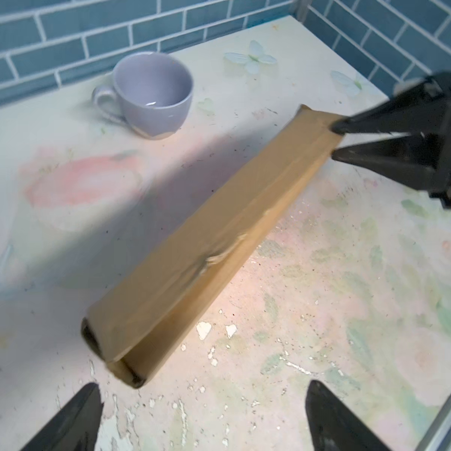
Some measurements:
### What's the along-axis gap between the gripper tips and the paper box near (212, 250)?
About 8.0 centimeters along the axis.

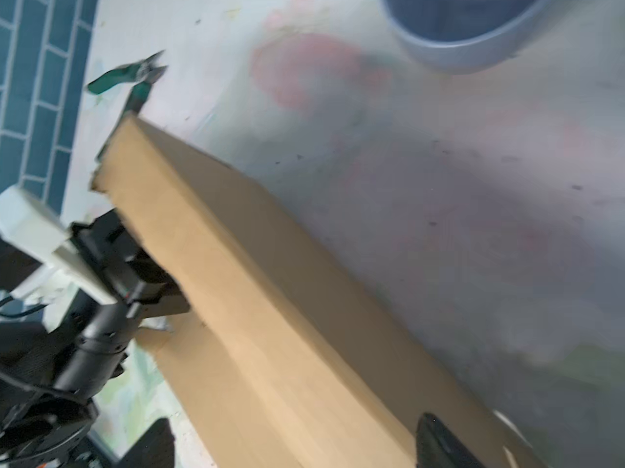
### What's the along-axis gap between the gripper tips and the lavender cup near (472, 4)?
About 26.0 centimeters along the axis.

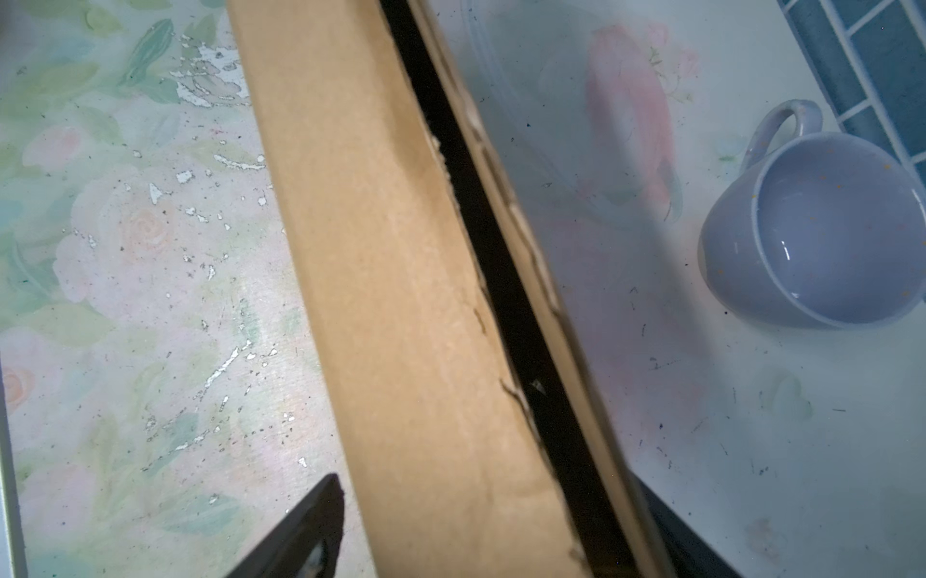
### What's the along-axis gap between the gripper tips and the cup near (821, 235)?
About 18.1 centimeters along the axis.

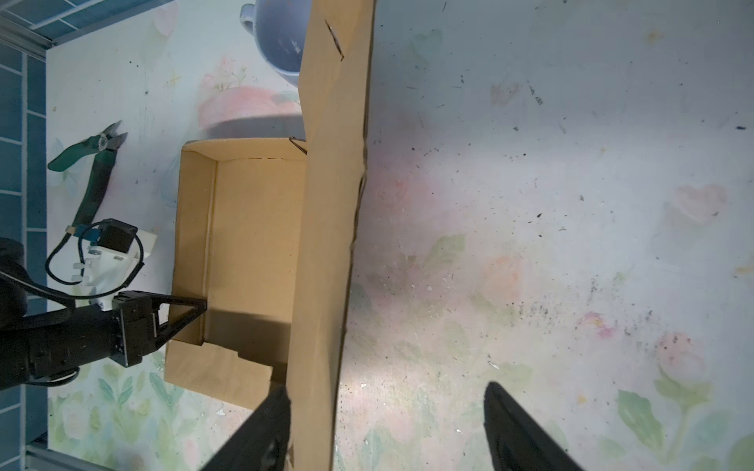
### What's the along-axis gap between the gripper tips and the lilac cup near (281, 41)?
About 29.5 centimeters along the axis.

